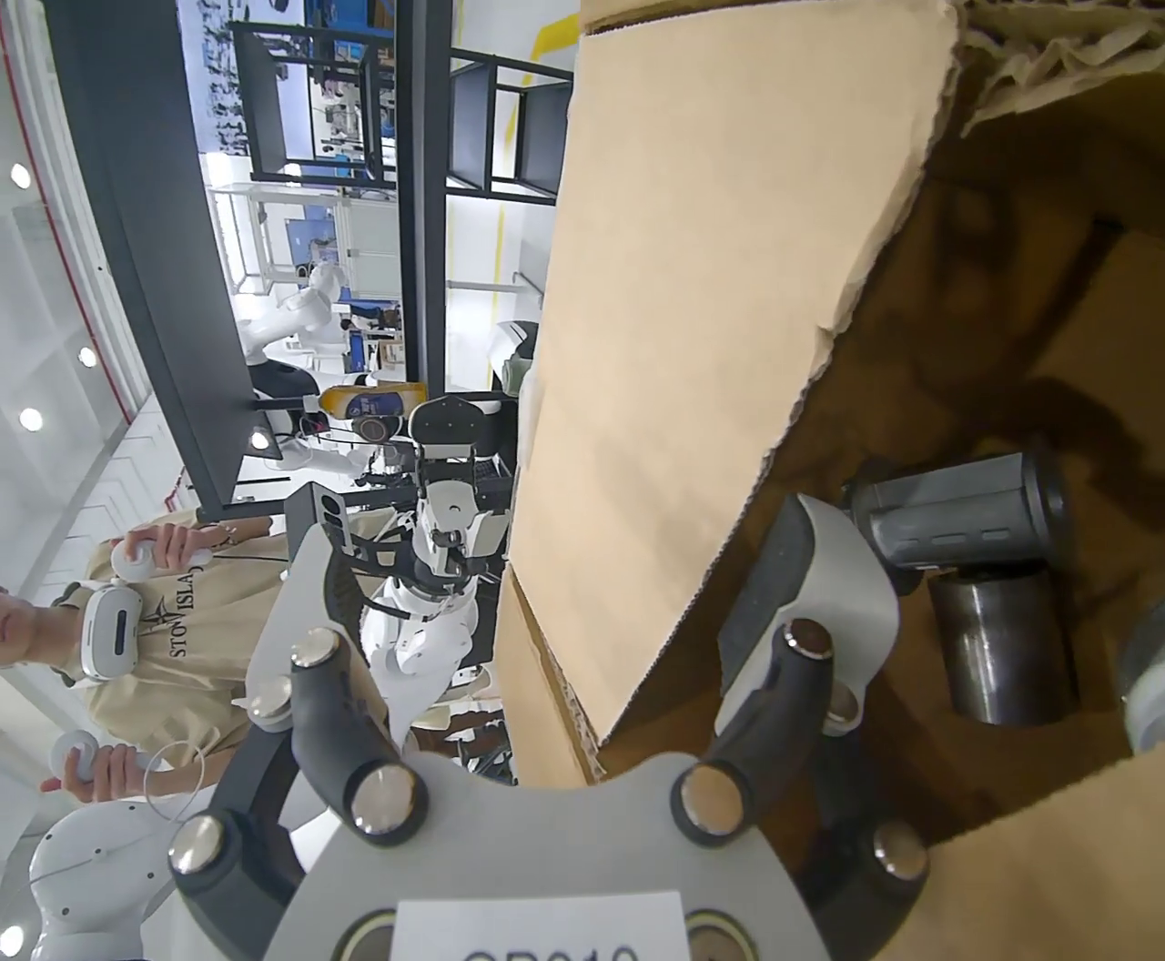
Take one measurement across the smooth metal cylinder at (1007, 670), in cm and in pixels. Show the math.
True size ≈ 5.1 cm
Edges: (988, 575), (1019, 725)
Apparent size = √((1019 − 988)² + (725 − 575)²) = 153 px
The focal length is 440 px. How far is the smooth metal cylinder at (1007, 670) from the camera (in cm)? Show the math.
Depth = focal length × true size / apparent size = 440 × 5.1 / 153 = 14.7 cm
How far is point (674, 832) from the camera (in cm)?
5.4
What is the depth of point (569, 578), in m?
0.189
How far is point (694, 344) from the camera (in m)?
0.107
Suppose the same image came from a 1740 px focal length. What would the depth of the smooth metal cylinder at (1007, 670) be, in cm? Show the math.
Depth = focal length × true size / apparent size = 1740 × 5.1 / 153 = 58.0 cm
